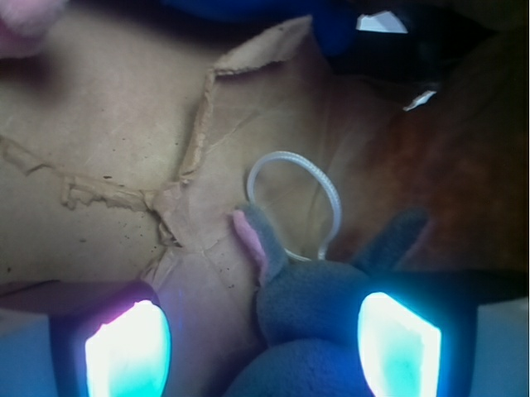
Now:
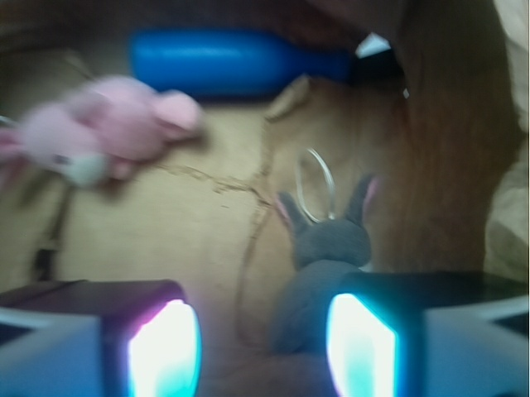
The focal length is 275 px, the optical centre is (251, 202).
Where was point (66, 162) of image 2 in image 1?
out of view
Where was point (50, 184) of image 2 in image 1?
out of view
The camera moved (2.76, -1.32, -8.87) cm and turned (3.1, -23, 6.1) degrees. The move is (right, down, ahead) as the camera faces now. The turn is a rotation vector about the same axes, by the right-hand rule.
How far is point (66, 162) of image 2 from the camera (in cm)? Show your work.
Match in image 1: out of view, so can't triangulate
Depth by eye ≈ 13.0 cm
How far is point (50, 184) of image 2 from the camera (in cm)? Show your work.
Match in image 1: out of view, so can't triangulate
Depth by eye ≈ 16.0 cm
